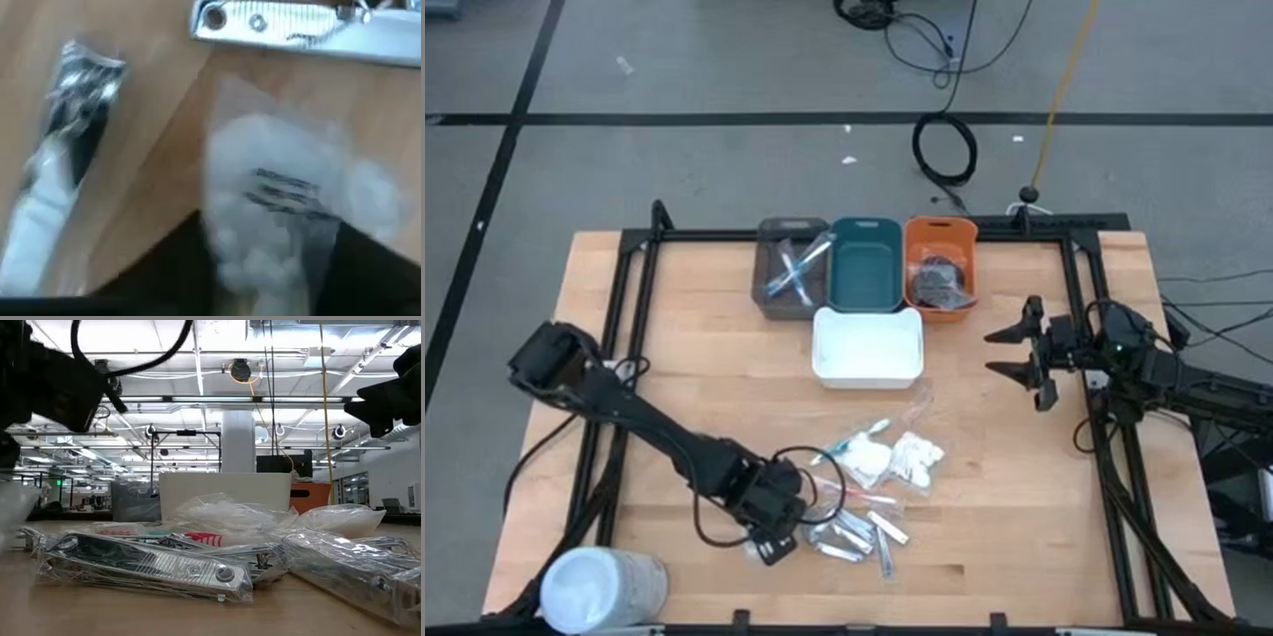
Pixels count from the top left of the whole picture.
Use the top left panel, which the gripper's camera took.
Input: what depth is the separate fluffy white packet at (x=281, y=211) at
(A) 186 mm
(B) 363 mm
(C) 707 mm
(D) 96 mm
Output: D
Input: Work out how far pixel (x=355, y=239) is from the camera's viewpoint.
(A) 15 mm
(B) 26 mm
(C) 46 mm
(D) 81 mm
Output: D
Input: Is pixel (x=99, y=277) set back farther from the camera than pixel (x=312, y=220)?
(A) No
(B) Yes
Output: B
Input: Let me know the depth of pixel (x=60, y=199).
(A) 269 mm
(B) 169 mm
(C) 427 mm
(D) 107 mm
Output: D
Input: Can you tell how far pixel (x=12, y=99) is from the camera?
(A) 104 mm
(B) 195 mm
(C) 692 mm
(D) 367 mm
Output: A
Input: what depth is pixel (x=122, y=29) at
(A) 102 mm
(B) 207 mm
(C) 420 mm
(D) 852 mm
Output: A
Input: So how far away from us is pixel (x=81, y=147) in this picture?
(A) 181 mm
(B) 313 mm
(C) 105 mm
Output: C
